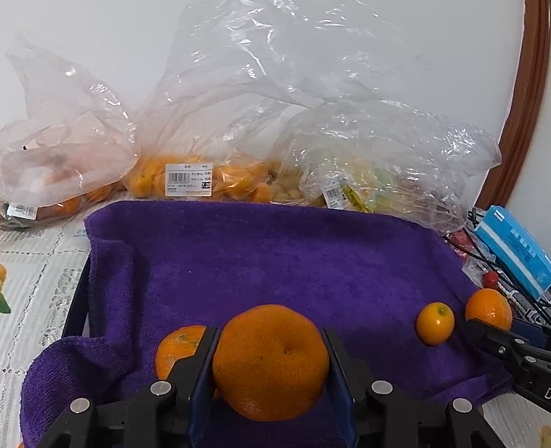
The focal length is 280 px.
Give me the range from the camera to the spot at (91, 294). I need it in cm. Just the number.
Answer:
14.5
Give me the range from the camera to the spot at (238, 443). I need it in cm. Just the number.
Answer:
10.8
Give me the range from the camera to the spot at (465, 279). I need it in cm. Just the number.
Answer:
22.6
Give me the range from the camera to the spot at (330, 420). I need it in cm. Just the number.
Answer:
12.7
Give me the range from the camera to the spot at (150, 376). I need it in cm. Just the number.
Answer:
12.9
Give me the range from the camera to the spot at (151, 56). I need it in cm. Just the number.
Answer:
30.7
